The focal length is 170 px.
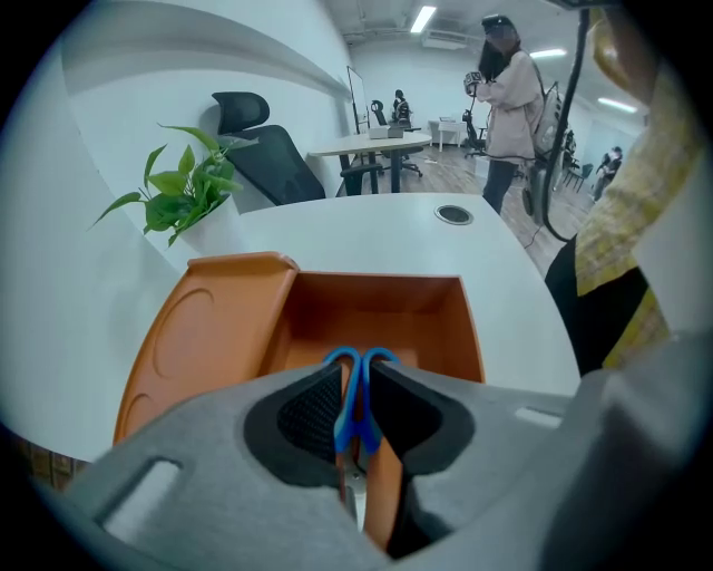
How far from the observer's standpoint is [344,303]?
5.87 inches

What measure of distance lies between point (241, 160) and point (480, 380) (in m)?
0.744

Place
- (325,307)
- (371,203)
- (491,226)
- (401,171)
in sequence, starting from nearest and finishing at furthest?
(325,307), (491,226), (371,203), (401,171)

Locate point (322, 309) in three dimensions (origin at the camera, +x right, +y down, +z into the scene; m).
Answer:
(-0.033, 0.026, 0.159)

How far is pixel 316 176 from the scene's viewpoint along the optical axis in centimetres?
132.5

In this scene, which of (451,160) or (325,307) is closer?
(325,307)

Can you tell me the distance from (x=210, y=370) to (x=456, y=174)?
2930 mm

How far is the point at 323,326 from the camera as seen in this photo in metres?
0.150

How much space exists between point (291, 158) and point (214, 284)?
86.9cm

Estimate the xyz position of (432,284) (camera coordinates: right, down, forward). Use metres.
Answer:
(0.057, 0.002, 0.118)

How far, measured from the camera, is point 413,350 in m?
0.128

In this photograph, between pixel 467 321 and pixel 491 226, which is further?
pixel 491 226

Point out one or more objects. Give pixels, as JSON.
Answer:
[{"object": "blue-handled scissors", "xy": [358, 394]}]

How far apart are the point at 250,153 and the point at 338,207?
0.510 metres

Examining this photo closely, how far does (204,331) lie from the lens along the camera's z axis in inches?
3.93

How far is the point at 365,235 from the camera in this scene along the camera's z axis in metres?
0.245

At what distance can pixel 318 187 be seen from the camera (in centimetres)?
87.3

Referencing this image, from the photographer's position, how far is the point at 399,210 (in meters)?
0.277
